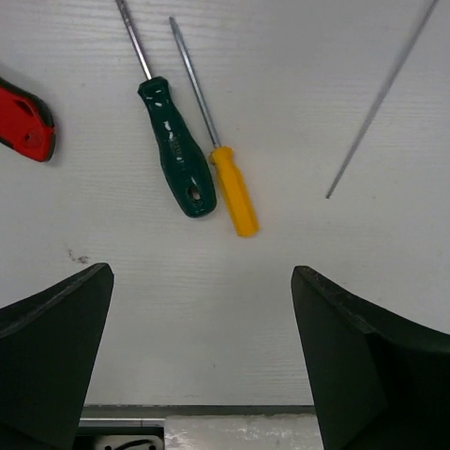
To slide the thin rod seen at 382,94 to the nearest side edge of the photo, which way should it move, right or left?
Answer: right
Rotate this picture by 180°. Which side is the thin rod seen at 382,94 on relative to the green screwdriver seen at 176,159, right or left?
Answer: left
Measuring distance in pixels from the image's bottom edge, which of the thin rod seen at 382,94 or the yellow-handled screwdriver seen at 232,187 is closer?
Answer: the yellow-handled screwdriver
